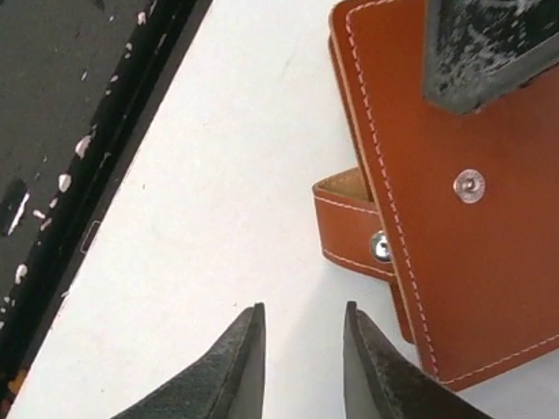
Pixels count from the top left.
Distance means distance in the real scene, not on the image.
The Euclidean distance from pixel 105,311 to pixel 103,72 measures 3.0 in.
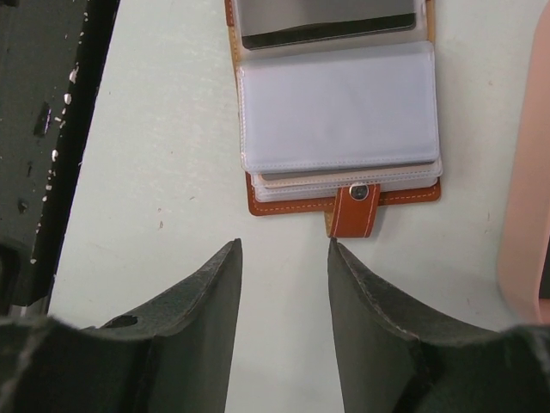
The Euclidean distance from pixel 418,287 to pixel 297,314 measures 2.8 in.
